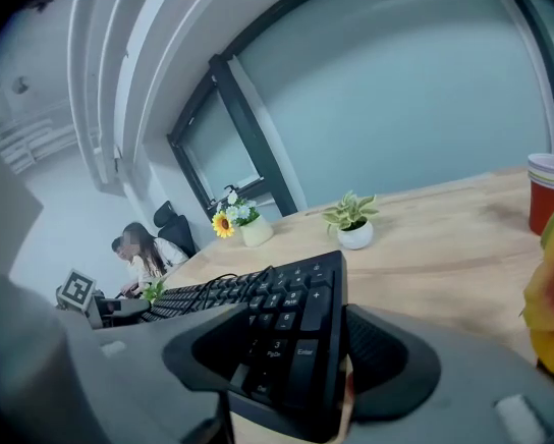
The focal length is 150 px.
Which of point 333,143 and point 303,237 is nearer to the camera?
point 303,237

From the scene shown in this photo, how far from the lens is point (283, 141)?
0.828m

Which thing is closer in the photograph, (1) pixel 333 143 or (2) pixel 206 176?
(1) pixel 333 143

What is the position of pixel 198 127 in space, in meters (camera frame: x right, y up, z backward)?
(-0.661, 0.767, -1.103)

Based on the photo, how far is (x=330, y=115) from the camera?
627 millimetres

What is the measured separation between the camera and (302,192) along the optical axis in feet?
3.068

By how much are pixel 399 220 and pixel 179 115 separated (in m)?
1.597

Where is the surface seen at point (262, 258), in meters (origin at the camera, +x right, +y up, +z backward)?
(-0.039, -0.093, -0.390)

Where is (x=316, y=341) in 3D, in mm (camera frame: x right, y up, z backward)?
(23, -76, -80)

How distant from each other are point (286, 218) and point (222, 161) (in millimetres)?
847

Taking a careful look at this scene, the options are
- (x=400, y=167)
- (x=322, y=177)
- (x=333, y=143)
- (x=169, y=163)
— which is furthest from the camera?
(x=169, y=163)

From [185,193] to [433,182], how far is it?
1787 millimetres

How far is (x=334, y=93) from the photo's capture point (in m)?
0.560

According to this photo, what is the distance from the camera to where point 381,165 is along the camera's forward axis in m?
0.610

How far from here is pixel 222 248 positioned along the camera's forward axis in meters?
0.640

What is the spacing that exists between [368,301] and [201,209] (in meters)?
1.557

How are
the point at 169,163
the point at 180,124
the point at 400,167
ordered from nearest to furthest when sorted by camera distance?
1. the point at 400,167
2. the point at 180,124
3. the point at 169,163

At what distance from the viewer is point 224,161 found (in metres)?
1.135

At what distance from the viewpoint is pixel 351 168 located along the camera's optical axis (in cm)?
70.0

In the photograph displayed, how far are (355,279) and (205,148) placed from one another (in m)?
1.401

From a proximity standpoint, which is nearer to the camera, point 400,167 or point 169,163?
point 400,167

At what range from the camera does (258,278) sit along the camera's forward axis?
145 millimetres

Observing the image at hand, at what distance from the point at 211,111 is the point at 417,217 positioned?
131.3 cm
